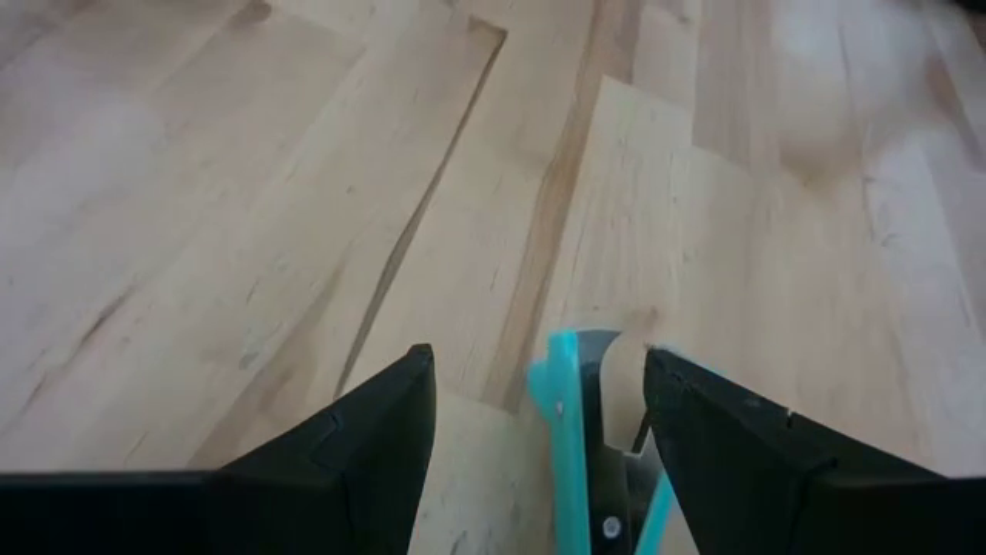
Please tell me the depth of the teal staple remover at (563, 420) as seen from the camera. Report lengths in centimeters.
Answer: About 13.6 centimetres.
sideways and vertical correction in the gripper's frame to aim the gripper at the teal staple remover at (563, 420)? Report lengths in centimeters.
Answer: Move the gripper 0.8 centimetres right and 2.7 centimetres down.
